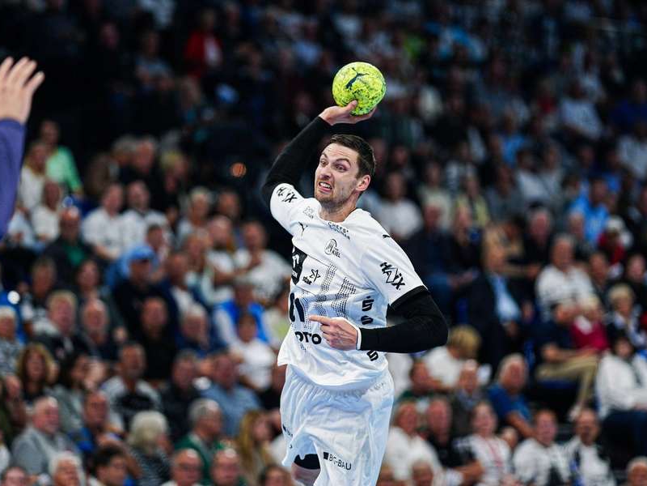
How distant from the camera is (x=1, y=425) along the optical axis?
12214 mm

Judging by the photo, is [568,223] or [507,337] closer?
[507,337]

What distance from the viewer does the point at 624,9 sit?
91.9 ft

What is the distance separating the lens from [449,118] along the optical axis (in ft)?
69.2

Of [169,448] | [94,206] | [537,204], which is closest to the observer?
[169,448]

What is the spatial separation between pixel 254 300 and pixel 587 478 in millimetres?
4758

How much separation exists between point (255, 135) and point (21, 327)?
18.4ft

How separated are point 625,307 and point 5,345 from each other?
29.3ft

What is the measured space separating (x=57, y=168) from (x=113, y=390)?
384 cm

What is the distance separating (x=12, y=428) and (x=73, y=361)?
113 cm

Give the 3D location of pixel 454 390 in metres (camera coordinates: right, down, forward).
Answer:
(1.67, 1.86, 15.29)

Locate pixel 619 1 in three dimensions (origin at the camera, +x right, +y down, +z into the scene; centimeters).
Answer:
(694, -566, 2828)

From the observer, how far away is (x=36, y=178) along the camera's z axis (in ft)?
50.7

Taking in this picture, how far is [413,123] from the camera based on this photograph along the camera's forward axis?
2068 centimetres

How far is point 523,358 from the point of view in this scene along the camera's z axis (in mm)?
16824

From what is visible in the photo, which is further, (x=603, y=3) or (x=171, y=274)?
(x=603, y=3)

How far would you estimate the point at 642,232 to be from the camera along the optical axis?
2043 centimetres

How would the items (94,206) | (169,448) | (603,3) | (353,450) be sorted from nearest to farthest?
(353,450), (169,448), (94,206), (603,3)

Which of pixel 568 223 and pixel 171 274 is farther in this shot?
pixel 568 223

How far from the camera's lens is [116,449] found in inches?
486

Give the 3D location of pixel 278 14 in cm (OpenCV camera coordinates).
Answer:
(-79, -400, 2111)

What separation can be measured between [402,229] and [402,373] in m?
3.58

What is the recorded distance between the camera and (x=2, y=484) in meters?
11.4
